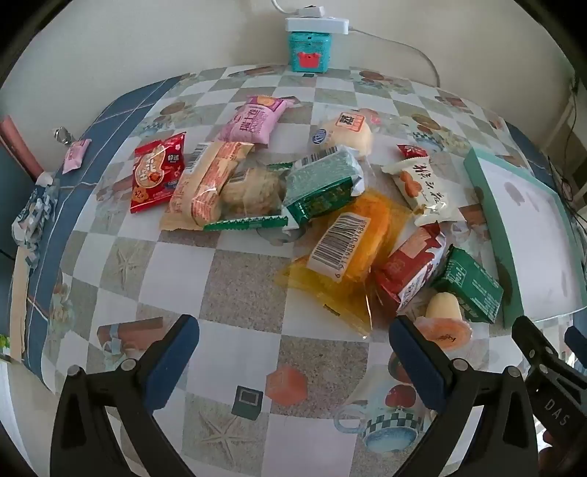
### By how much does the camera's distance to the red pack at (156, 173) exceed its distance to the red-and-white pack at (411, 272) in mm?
61 mm

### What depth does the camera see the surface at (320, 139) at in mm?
193 mm

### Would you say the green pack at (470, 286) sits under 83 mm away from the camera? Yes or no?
no

